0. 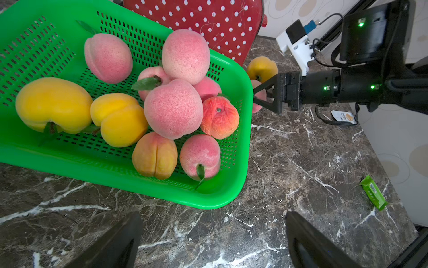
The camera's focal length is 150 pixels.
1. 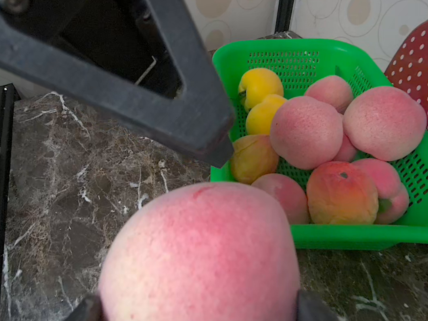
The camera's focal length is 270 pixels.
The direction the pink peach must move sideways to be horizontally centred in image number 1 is left.
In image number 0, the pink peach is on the left.
